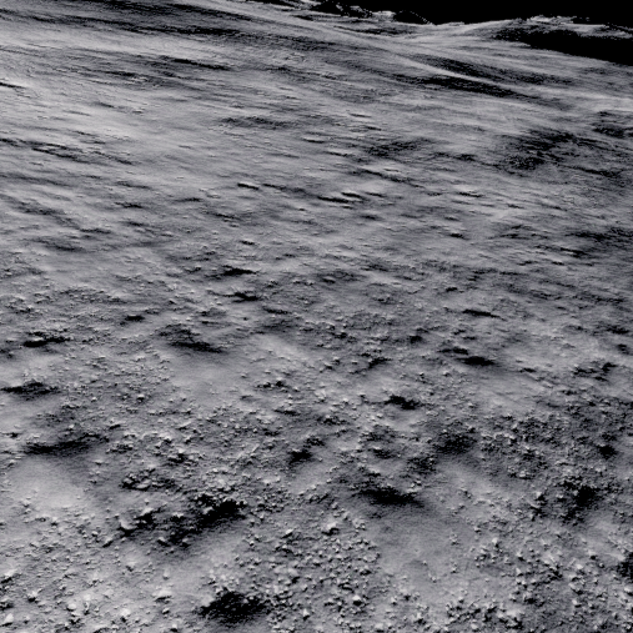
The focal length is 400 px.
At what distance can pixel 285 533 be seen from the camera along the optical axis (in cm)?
524

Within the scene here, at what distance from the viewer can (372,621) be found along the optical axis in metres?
4.67

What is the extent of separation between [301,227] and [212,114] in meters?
13.9

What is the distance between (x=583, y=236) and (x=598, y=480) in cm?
1232

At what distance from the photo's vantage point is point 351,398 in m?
7.25

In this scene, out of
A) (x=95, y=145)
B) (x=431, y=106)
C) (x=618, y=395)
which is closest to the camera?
(x=618, y=395)

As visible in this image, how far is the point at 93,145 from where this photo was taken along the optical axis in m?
14.8

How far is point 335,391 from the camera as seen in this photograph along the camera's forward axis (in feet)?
24.0

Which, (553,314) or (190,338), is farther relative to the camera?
(553,314)

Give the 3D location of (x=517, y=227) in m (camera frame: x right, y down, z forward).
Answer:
(7.96, -3.52, 15.32)

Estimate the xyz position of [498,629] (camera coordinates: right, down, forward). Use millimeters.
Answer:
(2206, 3768, 4821)

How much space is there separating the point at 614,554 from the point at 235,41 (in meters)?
56.3

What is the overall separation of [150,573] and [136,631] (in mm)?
522

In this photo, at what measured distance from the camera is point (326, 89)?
109ft

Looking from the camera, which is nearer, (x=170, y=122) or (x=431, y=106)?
(x=170, y=122)

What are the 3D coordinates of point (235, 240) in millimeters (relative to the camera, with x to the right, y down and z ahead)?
(-2195, -2100, 10992)

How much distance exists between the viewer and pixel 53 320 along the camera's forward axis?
23.8ft

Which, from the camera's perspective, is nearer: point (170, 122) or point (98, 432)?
point (98, 432)

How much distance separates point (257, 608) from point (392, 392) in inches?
161

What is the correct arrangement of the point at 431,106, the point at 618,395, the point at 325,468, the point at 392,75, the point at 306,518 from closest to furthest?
the point at 306,518 < the point at 325,468 < the point at 618,395 < the point at 431,106 < the point at 392,75

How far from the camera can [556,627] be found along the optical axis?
4950 mm

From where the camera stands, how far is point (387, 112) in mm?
28855

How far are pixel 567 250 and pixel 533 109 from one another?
34.0m
